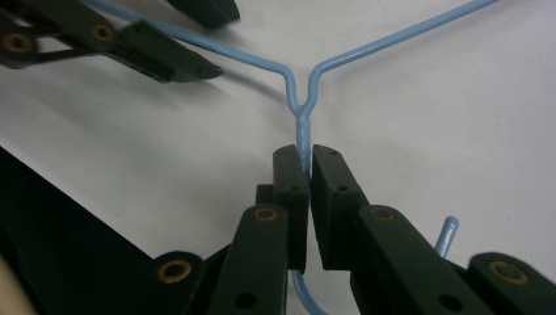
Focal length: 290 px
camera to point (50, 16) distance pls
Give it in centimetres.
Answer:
~8.7 cm
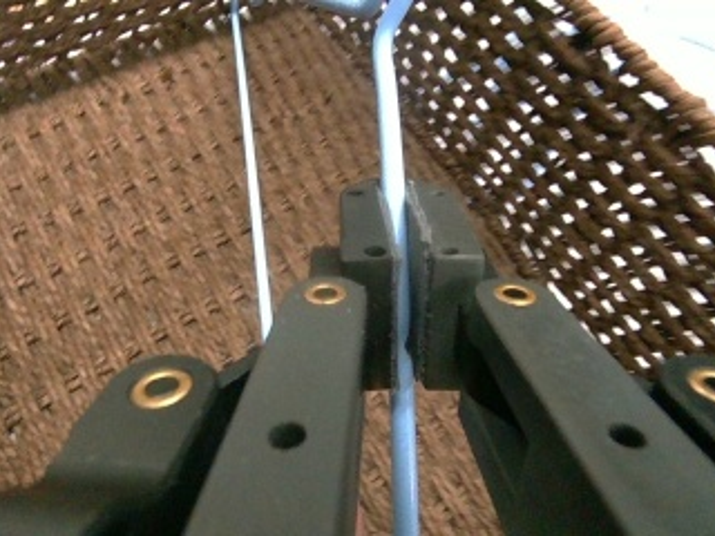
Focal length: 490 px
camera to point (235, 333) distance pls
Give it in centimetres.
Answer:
~21.2 cm
